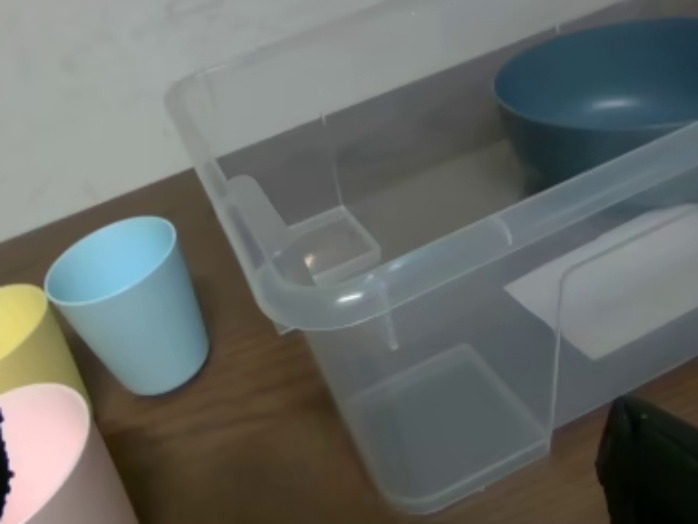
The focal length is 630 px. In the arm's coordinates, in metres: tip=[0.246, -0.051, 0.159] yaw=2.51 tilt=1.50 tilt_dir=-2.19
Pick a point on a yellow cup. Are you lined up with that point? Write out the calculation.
Yellow cup: at (2, 363)
Where the gripper would land if it went straight down: below the image
Gap right in the image ≈ -0.163 m
Gap up in the image ≈ 0.152 m
Image right, in the arm's axes = (cos(yaw), sin(yaw)) = (cos(2.51), sin(2.51)) = (-0.807, 0.590)
Image up, in the arm's axes = (-sin(yaw), cos(yaw)) = (-0.590, -0.807)
Move = gap right × image right + gap up × image up = -0.163 × (-0.807, 0.590) + 0.152 × (-0.590, -0.807) = (0.042, -0.219) m
Target = tip + move = (0.246, -0.051) + (0.042, -0.219) = (0.288, -0.270) m
Distance to move = √(0.042² + (-0.219)²) = 0.223 m
Lined up (within 0.02 m)? 0.223 ≥ 0.02, so no
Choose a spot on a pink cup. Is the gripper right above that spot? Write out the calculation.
Pink cup: at (69, 517)
Where the gripper would land if it went straight down: below the image
Gap right in the image ≈ -0.107 m
Gap up in the image ≈ 0.069 m
Image right, in the arm's axes = (cos(yaw), sin(yaw)) = (cos(2.51), sin(2.51)) = (-0.807, 0.590)
Image up, in the arm's axes = (-sin(yaw), cos(yaw)) = (-0.590, -0.807)
Move = gap right × image right + gap up × image up = -0.107 × (-0.807, 0.590) + 0.069 × (-0.590, -0.807) = (0.046, -0.119) m
Target = tip + move = (0.246, -0.051) + (0.046, -0.119) = (0.292, -0.170) m
Distance to move = √(0.046² + (-0.119)²) = 0.128 m
Lined up (within 0.02 m)? 0.128 ≥ 0.02, so no
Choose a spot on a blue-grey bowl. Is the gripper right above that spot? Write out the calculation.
Blue-grey bowl: at (616, 83)
Where the gripper would land if it went straight down: below the image
Gap right in the image ≈ 0.214 m
Gap up in the image ≈ 0.372 m
Image right, in the arm's axes = (cos(yaw), sin(yaw)) = (cos(2.51), sin(2.51)) = (-0.807, 0.590)
Image up, in the arm's axes = (-sin(yaw), cos(yaw)) = (-0.590, -0.807)
Move = gap right × image right + gap up × image up = 0.214 × (-0.807, 0.590) + 0.372 × (-0.590, -0.807) = (-0.392, -0.174) m
Target = tip + move = (0.246, -0.051) + (-0.392, -0.174) = (-0.146, -0.225) m
Distance to move = √((-0.392)² + (-0.174)²) = 0.429 m
Lined up (within 0.02 m)? 0.429 ≥ 0.02, so no
